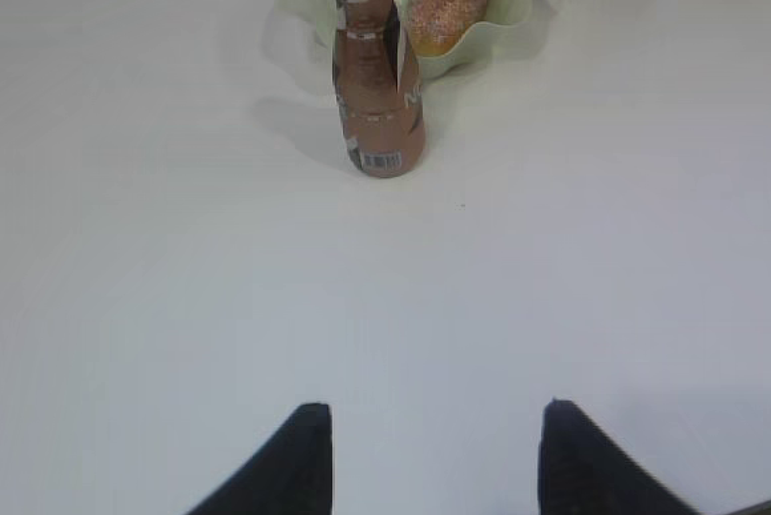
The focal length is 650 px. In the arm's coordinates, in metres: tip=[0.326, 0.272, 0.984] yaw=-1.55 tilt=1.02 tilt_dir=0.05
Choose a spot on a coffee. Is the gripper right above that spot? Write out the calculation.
Coffee: pixel (378, 100)
Going straight down, the gripper lands: below the picture
Error right in the picture ≈ -0.040 m
Error up in the picture ≈ 0.291 m
Picture right, in the arm's axes = (cos(yaw), sin(yaw)) = (cos(-1.55), sin(-1.55)) = (0.021, -1.000)
Picture up, in the arm's axes = (-sin(yaw), cos(yaw)) = (1.000, 0.021)
Move = error right * picture right + error up * picture up = -0.040 * (0.021, -1.000) + 0.291 * (1.000, 0.021) = (0.290, 0.046) m
New position = tip + move = (0.326, 0.272) + (0.290, 0.046) = (0.616, 0.318) m
Distance to move = sqrt(0.290^2 + 0.046^2) = 0.294 m
Lined up (within 0.02 m)? 0.294 >= 0.02, so no
